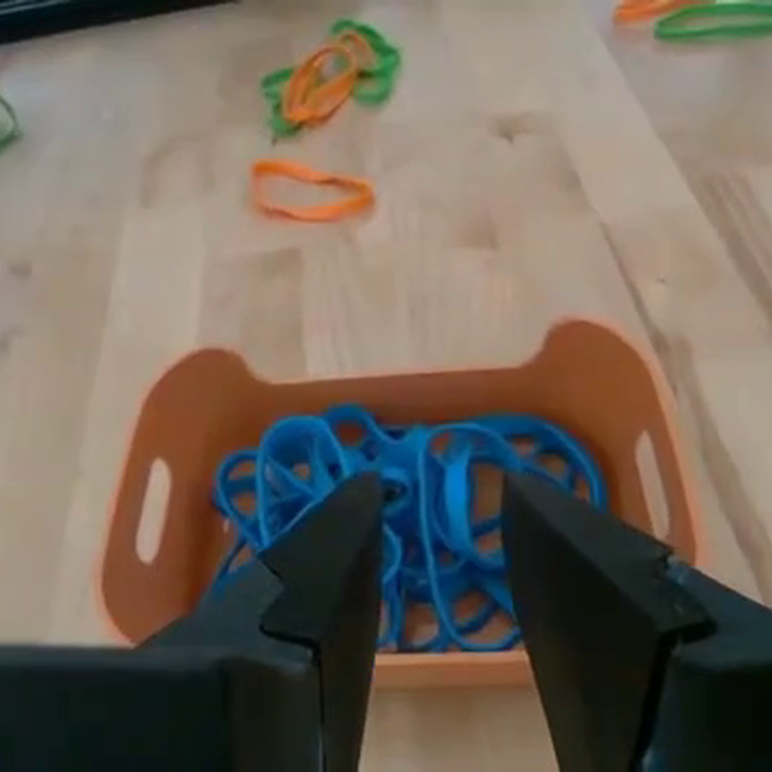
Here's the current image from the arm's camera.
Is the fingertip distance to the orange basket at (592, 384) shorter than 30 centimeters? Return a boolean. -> True
